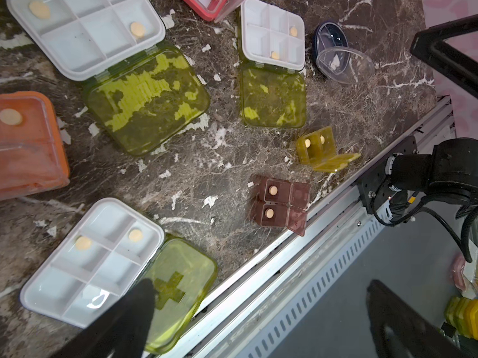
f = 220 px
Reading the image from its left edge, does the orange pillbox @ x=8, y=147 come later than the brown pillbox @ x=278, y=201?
no

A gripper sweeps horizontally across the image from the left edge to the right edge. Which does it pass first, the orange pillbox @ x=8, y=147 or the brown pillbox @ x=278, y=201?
the orange pillbox

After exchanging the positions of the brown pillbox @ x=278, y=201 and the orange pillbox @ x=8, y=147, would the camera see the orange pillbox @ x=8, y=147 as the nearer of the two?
no

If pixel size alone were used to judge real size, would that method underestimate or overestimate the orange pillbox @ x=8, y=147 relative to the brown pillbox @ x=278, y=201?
overestimate

